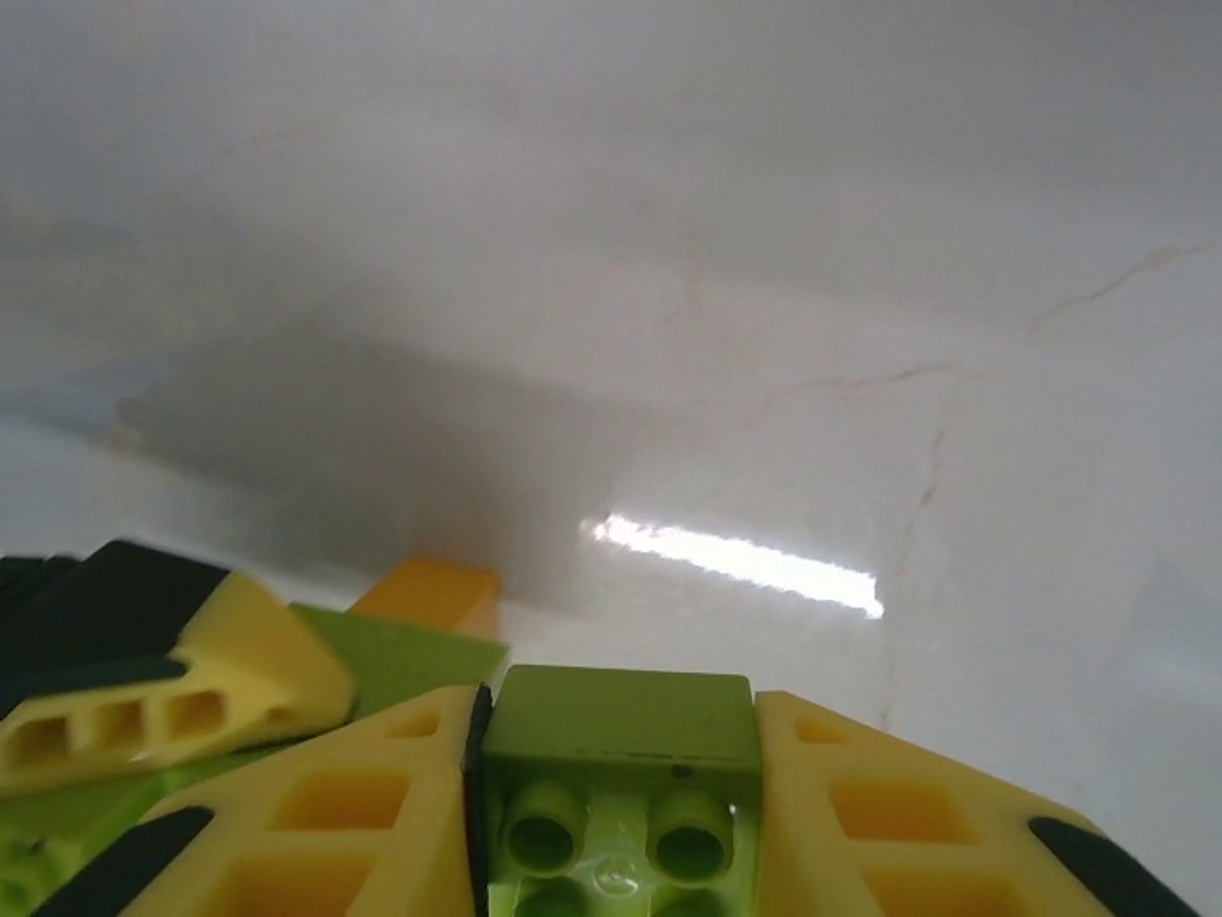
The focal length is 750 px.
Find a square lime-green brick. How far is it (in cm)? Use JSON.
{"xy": [634, 765], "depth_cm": 7.7}
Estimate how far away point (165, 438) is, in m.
0.244
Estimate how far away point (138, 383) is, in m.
0.238
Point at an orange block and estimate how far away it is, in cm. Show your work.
Position in the image: (426, 593)
Edge pixels: (376, 583), (496, 606)
Apparent size = sqrt((496 - 376)^2 + (606 - 583)^2) = 122 px
Real size ≈ 3.7 cm
Depth = focal length * real size / apparent size = 750 * 3.7 / 122 = 22.7 cm
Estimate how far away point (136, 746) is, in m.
0.141
